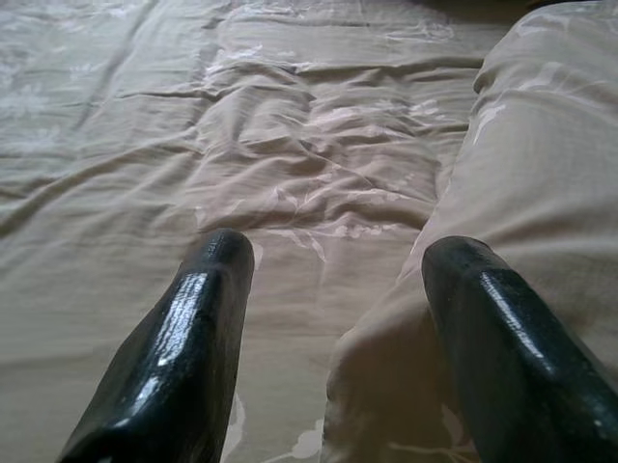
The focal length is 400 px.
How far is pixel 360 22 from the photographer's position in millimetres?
739

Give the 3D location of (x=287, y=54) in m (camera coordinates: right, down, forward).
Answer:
(-0.042, -0.293, 0.641)

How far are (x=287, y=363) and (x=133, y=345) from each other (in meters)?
0.237

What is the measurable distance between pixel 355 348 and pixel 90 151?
1.288 ft

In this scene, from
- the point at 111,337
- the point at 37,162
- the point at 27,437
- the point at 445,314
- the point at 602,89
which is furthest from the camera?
the point at 37,162

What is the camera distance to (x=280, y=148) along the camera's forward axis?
46.6cm

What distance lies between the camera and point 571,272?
0.675 feet

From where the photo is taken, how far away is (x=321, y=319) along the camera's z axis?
313 millimetres

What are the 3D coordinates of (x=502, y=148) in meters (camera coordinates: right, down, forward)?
(0.161, -0.071, 0.328)

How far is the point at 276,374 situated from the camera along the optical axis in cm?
27.9

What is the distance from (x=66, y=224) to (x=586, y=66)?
54.8cm

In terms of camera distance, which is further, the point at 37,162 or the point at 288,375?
the point at 37,162

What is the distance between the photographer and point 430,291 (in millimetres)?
105

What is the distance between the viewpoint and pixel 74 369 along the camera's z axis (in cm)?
27.4

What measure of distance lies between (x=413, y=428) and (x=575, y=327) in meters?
0.102

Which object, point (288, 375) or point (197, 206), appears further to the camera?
point (197, 206)

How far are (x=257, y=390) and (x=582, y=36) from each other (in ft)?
1.697

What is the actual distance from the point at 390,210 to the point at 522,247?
0.187 meters

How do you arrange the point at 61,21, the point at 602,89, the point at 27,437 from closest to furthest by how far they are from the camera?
1. the point at 27,437
2. the point at 602,89
3. the point at 61,21

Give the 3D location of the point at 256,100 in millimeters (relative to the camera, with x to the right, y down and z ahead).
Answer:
(-78, -182, 541)

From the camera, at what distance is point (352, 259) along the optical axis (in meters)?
0.358

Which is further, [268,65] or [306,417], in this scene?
[268,65]

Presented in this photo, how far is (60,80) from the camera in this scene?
0.561m
